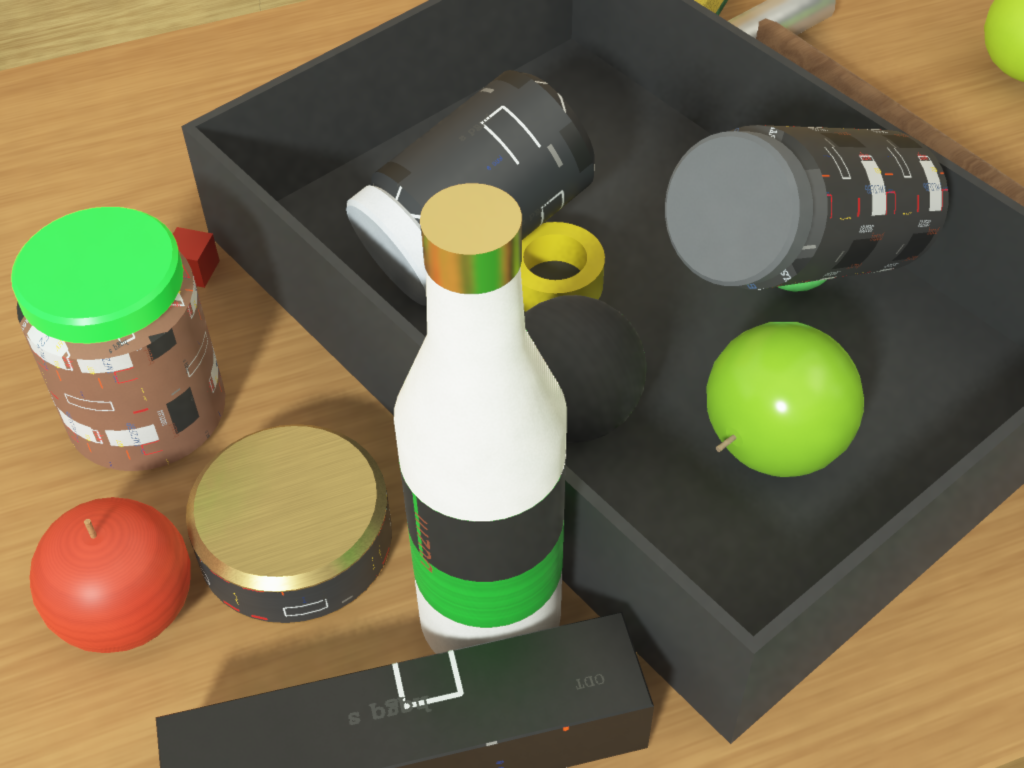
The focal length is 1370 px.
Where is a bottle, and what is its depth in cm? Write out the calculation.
Pixel: (481, 434)
Opposite edges: (395, 425), (565, 404)
Apparent span = sqrt((565 - 395)^2 + (425 - 404)^2) = 171 px
Actual span ≈ 5.8 cm
Distance = focal length * actual span / apparent span = 1370 * 5.8 / 171 = 46.5 cm
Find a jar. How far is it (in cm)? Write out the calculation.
Pixel: (119, 337)
Opposite edges: (70, 214), (175, 461)
Apparent span = sqrt((175 - 70)^2 + (461 - 214)^2) = 268 px
Actual span ≈ 11.9 cm
Distance = focal length * actual span / apparent span = 1370 * 11.9 / 268 = 60.8 cm
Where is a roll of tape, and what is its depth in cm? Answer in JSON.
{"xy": [563, 249], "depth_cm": 70.3}
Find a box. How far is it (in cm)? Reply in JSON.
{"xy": [439, 710], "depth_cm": 51.4}
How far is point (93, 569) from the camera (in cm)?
53.4
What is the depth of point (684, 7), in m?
0.732
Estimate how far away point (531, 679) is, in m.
0.522
